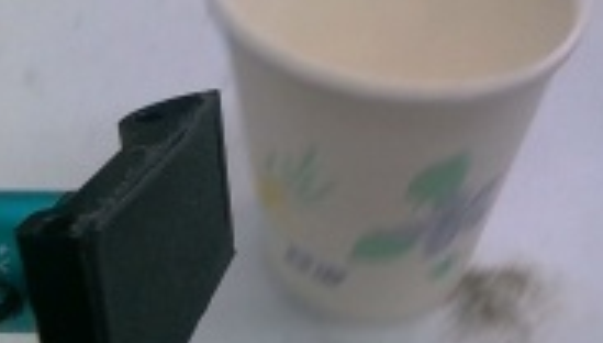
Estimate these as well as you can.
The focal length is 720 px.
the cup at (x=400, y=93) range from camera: 109 mm
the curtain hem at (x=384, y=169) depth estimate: no curtain hem visible
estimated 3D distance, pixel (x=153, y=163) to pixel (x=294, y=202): 62 mm
